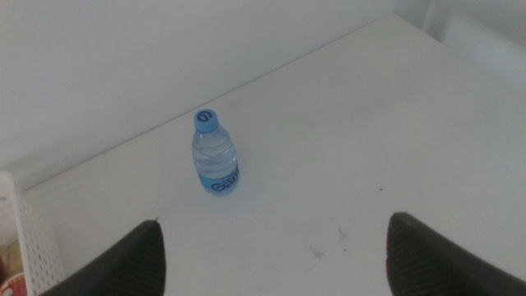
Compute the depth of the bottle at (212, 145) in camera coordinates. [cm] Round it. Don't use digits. Fifty-two centimetres
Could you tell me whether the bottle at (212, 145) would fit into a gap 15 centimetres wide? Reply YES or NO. YES
